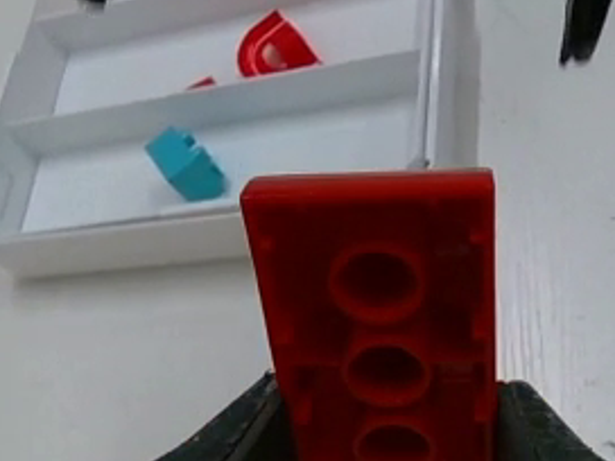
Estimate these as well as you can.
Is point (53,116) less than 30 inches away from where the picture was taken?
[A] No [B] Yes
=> B
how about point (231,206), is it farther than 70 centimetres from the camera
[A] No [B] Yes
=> A
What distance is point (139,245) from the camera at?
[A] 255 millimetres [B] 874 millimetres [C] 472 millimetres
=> C
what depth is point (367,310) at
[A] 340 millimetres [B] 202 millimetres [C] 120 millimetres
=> C
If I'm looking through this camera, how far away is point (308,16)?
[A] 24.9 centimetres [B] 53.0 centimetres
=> B
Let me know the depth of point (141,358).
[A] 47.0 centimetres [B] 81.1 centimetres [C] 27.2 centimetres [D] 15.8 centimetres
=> A
